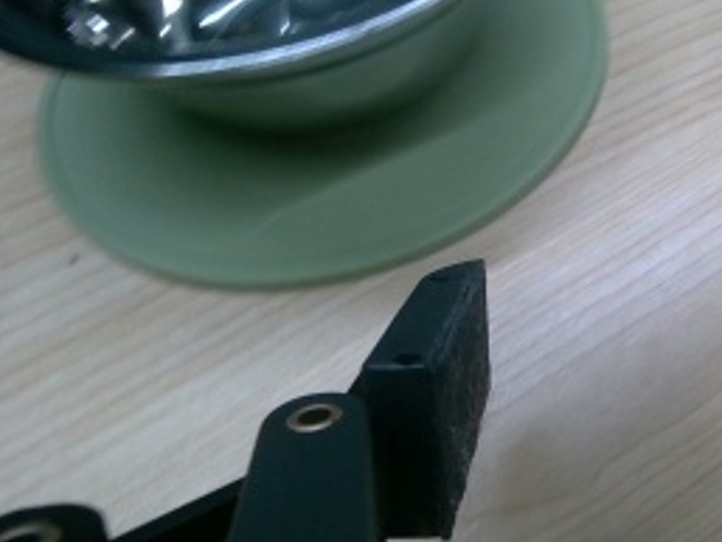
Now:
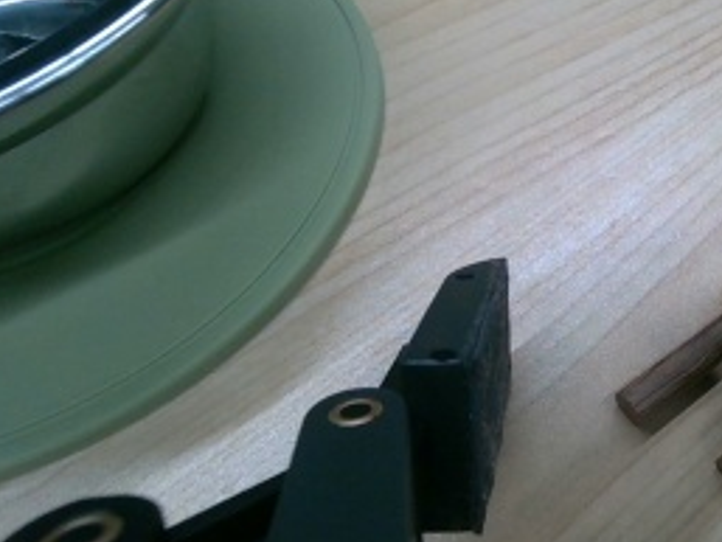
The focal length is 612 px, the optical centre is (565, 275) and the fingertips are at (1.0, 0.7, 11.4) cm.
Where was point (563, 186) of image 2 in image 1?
out of view
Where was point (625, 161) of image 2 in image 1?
out of view
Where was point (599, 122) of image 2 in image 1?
out of view
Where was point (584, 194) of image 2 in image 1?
out of view
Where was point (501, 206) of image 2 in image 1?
[704, 121]
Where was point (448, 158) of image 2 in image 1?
[660, 83]
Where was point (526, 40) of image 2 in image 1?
out of view
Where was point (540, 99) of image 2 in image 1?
out of view
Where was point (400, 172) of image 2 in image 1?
[623, 91]
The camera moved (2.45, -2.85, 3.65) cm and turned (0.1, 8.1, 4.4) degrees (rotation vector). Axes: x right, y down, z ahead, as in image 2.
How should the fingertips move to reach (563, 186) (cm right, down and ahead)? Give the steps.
In image 1: out of view, so can't triangulate
Depth ≈ 13.3 cm
Right of the camera = (x − centre x) × depth ÷ focal length = (563 − 565) × 13.3 ÷ 612 = 0.0 cm
Down from the camera = (y − centre y) × depth ÷ focal length = (186 − 275) × 13.3 ÷ 612 = -1.9 cm
From the fingertips = (right, down, depth) − fingertips = (0.0, -1.9, 13.3) − (1.0, 0.7, 11.4) = (-1.0, -2.6, 1.9) cm
If I closed now, would that point be between the fingertips? no
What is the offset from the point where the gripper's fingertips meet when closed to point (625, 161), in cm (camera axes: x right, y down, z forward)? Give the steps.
In image 1: out of view, so can't triangulate
Depth ≈ 13.8 cm
Right of the camera = (x − centre x) × depth ÷ focal length = (625 − 565) × 13.8 ÷ 612 = 1.4 cm
Down from the camera = (y − centre y) × depth ÷ focal length = (161 − 275) × 13.8 ÷ 612 = -2.6 cm
From the fingertips = (right, down, depth) − fingertips = (1.4, -2.6, 13.8) − (1.0, 0.7, 11.4) = (0.4, -3.3, 2.4) cm
If I closed now, would that point be between the fingertips? no
